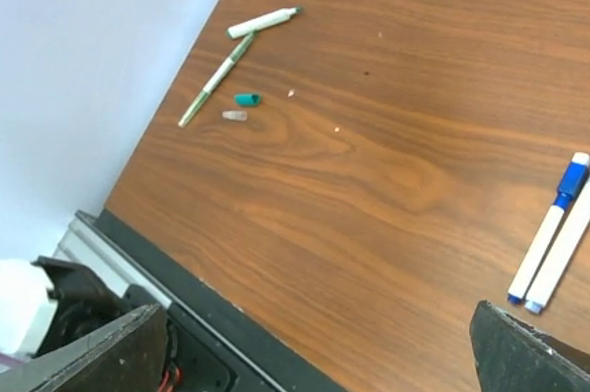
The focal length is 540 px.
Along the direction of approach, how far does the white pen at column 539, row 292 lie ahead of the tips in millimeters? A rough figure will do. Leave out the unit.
124
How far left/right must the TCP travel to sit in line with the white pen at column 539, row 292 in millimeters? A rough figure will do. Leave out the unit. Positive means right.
+144
